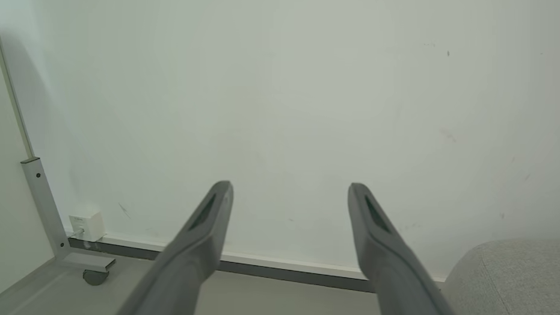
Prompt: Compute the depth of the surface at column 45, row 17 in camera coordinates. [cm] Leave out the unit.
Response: 78.8

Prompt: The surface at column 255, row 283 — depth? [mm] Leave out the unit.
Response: 830

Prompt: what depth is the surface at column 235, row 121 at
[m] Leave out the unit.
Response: 0.722

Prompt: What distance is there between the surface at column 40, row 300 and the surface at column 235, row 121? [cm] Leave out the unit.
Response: 75.2

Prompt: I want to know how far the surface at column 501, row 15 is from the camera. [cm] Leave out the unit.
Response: 50.2

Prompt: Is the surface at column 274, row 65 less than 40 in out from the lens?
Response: yes

